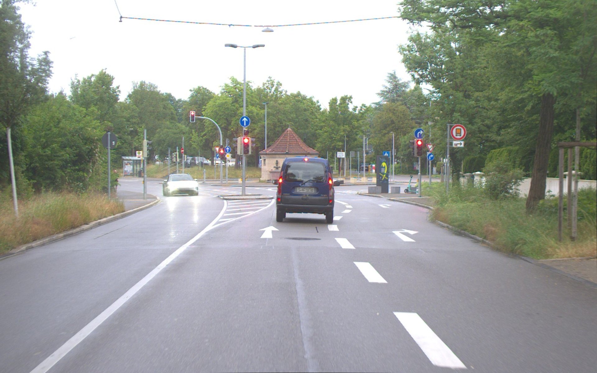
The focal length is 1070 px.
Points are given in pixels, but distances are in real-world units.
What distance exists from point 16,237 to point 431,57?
3465cm

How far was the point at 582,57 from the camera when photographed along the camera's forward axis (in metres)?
23.2

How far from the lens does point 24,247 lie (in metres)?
20.0

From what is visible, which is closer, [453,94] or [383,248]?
[383,248]

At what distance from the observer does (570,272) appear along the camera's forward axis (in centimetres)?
1644

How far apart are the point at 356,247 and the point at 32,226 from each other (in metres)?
6.43

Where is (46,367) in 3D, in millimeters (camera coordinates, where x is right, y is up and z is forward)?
(-1871, -1379, 7981)

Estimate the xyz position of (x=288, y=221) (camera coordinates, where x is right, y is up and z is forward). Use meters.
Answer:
(-0.22, -1.04, 28.46)

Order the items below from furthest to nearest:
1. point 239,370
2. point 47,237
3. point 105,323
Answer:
point 47,237
point 105,323
point 239,370

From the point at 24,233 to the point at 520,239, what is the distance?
9530 mm

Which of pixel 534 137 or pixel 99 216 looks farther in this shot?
pixel 534 137

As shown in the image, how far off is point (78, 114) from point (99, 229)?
87.1 ft

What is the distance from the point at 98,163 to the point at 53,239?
3114 centimetres

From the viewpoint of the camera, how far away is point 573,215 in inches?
840

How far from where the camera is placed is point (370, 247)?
19978 millimetres

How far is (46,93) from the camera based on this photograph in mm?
22655

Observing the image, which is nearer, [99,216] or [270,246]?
[270,246]

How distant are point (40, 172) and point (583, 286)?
38.7m

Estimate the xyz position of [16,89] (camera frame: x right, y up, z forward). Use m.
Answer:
(-5.80, 1.93, 22.05)

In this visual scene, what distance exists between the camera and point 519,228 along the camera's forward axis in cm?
2023

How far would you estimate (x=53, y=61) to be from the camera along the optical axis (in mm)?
23054

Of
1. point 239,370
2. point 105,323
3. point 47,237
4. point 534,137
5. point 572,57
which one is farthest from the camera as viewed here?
point 534,137

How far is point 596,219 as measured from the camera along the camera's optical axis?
2036 centimetres
